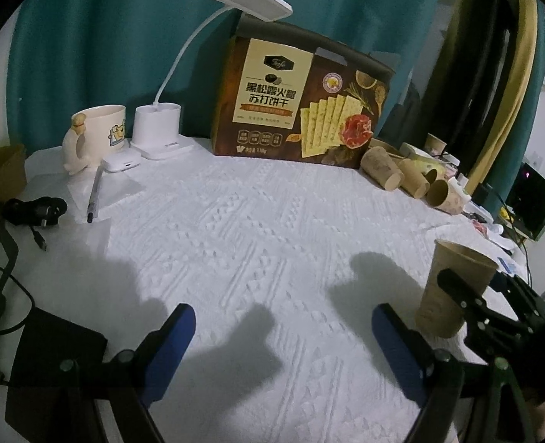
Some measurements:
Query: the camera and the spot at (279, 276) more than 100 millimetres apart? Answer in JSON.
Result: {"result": true}
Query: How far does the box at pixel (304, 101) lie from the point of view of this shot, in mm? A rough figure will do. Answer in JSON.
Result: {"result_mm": 383}
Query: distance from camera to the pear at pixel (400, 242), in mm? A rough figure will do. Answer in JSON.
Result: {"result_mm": null}
